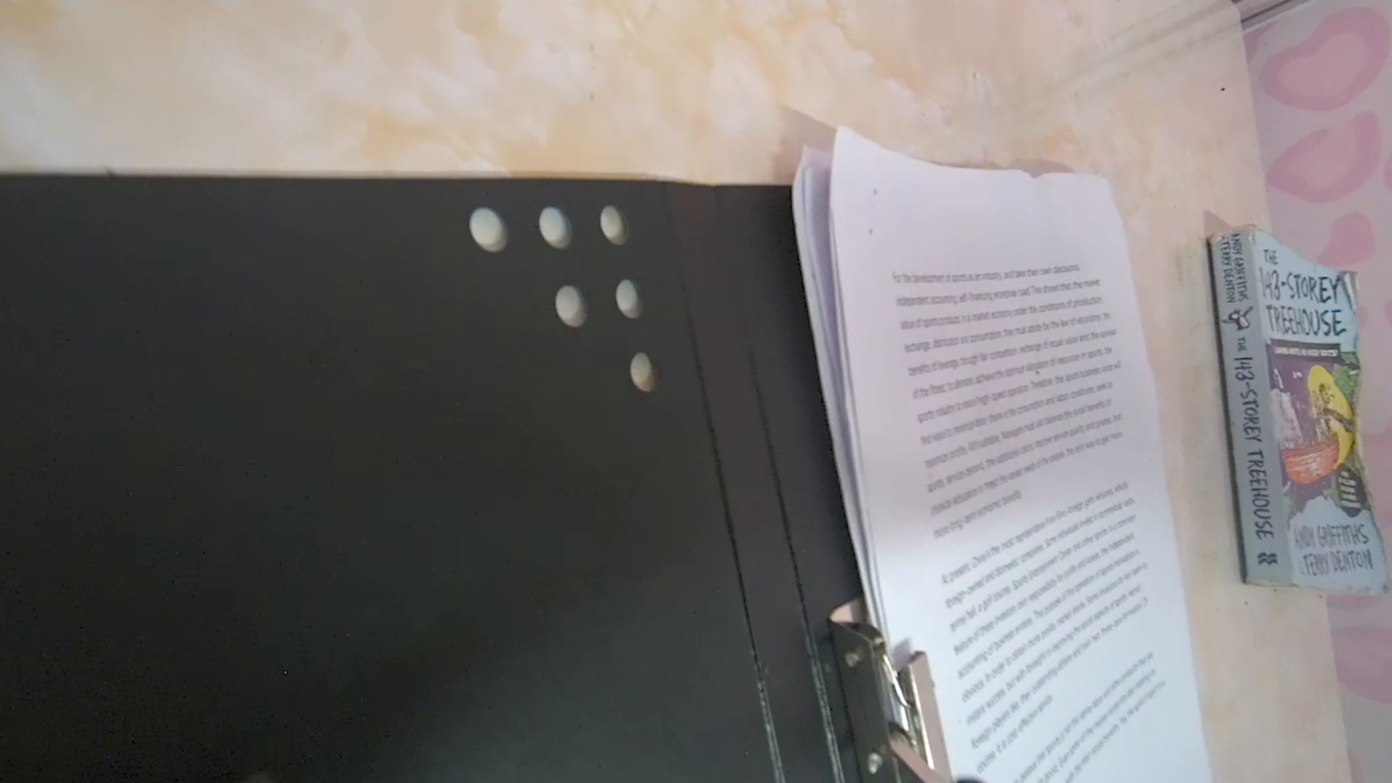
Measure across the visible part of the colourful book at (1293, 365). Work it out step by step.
Physical size ~ 19.4 cm
Edges: (1281, 243), (1316, 588)
Apparent size = sqrt((1316 - 1281)**2 + (588 - 243)**2) = 347 px
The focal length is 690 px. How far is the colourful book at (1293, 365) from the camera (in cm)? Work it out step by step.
Depth = focal length * physical size / apparent size = 690 * 19.4 / 347 = 38.6 cm
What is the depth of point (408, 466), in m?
0.116
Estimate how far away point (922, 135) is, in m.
0.234
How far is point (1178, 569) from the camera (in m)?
0.311
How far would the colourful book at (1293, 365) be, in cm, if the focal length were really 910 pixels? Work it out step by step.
Depth = focal length * physical size / apparent size = 910 * 19.4 / 347 = 50.9 cm
